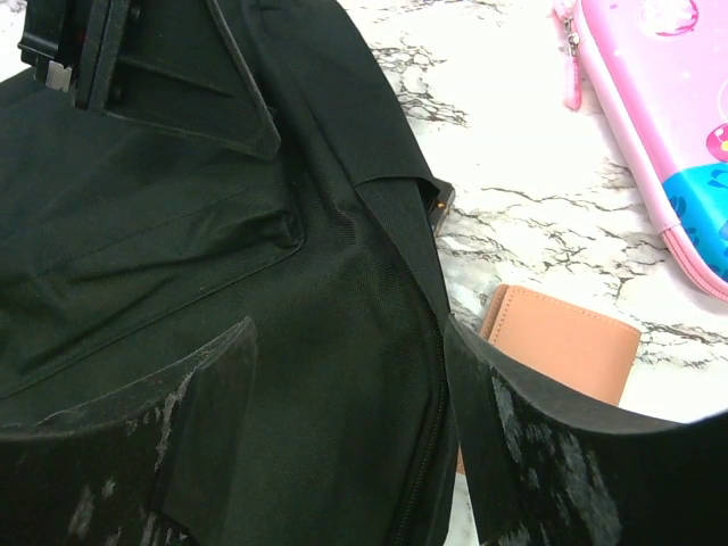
Is the pink case near [667, 125] found on the right side of the jaws from the camera's view?
(1) Yes
(2) No
1
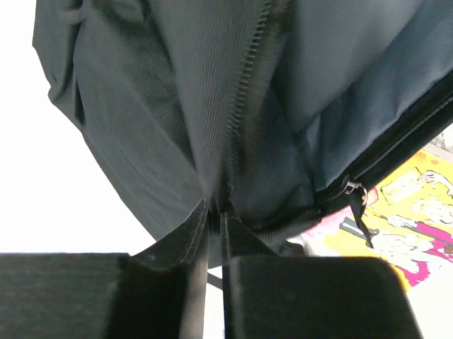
Is the comic booklet near [396, 226] found on the right side of the jaws from the camera's view?
(1) Yes
(2) No
1
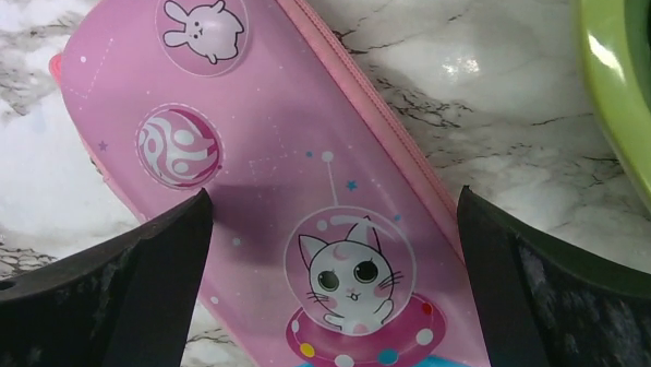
Is the cat-printed pink case near [273, 154] found on the right side of the jaws from the camera's view?
(1) Yes
(2) No
2
